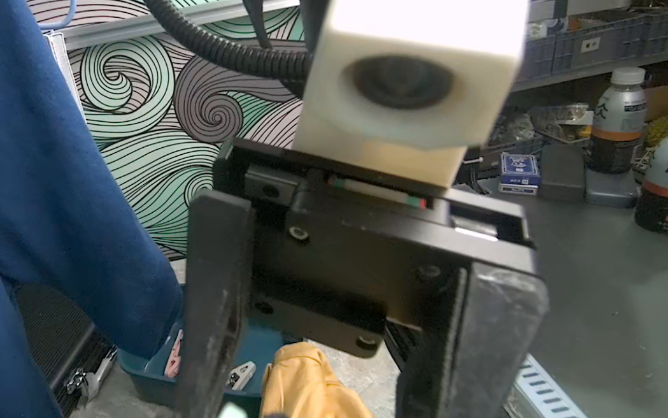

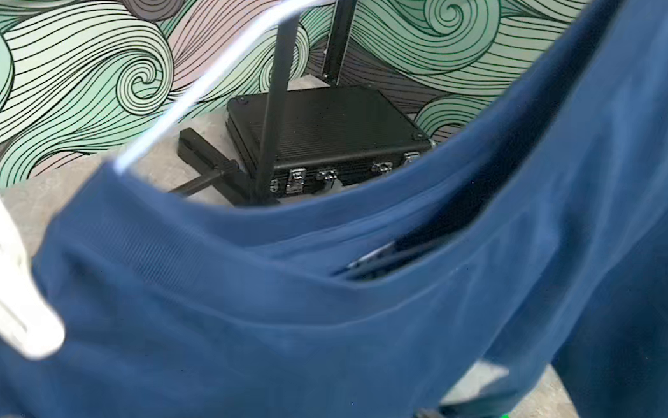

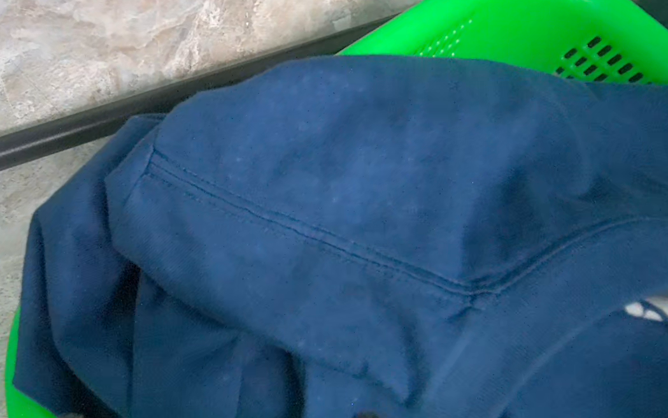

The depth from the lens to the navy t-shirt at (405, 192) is 17.3 centimeters.
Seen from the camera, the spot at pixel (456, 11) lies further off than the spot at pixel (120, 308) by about 12.5 centimeters.
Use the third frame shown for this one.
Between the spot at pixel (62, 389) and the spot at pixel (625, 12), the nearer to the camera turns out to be the spot at pixel (62, 389).
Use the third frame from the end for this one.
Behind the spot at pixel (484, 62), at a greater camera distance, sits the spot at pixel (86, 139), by 14.3 centimeters.
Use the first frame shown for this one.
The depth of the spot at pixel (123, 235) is 25.0 centimeters.
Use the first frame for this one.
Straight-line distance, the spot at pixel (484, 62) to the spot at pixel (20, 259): 27.7 centimeters.
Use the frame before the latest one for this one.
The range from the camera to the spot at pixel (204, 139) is 67.2 centimeters.
